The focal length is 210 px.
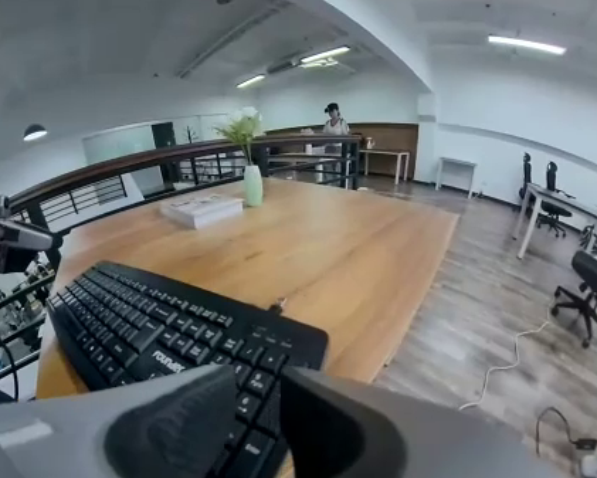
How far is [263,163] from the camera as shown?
4.514ft

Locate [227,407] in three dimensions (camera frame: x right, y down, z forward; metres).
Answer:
(-0.031, 0.079, 0.078)

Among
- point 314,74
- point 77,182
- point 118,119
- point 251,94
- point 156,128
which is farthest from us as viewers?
point 251,94

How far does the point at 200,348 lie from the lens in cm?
15.7

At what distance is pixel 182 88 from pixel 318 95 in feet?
12.516

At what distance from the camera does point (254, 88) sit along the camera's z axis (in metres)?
6.494

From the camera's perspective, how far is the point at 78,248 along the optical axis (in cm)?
42.0

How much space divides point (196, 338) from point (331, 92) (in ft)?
21.912

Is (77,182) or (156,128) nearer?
(77,182)

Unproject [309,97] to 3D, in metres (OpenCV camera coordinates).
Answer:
(0.441, -4.121, 5.743)

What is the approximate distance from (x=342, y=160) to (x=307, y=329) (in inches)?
86.75

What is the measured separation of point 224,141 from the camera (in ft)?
3.710

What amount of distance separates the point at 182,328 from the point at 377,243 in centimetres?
39.0

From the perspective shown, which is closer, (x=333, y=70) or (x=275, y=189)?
(x=275, y=189)

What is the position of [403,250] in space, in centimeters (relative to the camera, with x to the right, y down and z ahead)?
(20.9, 2.0, 41.4)

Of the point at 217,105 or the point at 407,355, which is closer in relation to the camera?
the point at 407,355

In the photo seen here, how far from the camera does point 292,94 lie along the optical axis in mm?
5969

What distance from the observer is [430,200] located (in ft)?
12.030

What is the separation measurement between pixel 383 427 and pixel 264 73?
7.100 m

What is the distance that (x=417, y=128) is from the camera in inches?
178.42

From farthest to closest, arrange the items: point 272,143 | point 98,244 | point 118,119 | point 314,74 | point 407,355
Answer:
point 314,74 > point 118,119 > point 272,143 > point 407,355 > point 98,244

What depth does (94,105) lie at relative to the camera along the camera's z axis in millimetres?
3291

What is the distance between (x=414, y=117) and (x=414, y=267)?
560.4 centimetres
